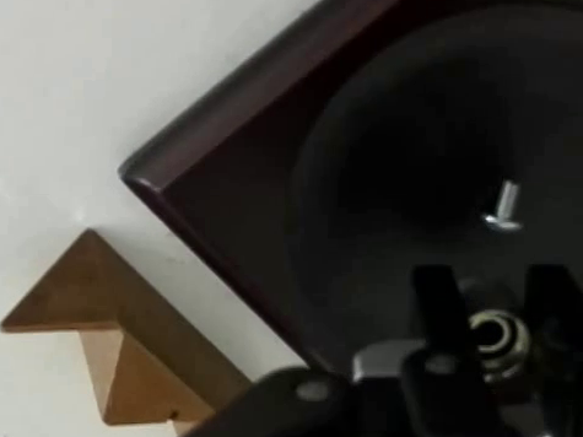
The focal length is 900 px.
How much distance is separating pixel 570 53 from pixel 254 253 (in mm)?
75

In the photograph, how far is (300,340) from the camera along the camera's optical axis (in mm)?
200

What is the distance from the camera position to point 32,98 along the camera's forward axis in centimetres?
18.5

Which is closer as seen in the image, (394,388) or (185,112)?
(394,388)

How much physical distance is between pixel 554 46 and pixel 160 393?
0.11m

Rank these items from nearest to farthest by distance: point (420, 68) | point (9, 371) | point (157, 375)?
point (420, 68)
point (157, 375)
point (9, 371)

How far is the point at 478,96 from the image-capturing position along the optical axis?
0.17 meters

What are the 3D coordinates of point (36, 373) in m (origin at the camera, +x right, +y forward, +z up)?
(-0.061, 0.219, -0.037)

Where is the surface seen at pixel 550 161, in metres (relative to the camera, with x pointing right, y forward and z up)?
(0.052, 0.179, 0.012)

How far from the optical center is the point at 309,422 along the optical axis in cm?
11.2

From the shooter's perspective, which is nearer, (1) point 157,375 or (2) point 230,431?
(2) point 230,431

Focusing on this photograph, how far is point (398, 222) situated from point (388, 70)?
33 millimetres

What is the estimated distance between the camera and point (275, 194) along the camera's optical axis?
0.599 ft

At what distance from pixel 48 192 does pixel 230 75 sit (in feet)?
0.16

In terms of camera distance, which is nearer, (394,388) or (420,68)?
(394,388)

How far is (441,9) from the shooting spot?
6.45 inches

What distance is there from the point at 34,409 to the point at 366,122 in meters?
0.11

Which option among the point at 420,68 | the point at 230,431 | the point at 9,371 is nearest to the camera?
the point at 230,431

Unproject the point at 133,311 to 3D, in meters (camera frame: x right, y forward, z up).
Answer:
(-0.033, 0.193, -0.020)

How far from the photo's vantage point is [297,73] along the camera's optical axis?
170 mm

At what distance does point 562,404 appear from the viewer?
13.9 centimetres

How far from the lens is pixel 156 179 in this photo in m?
0.18
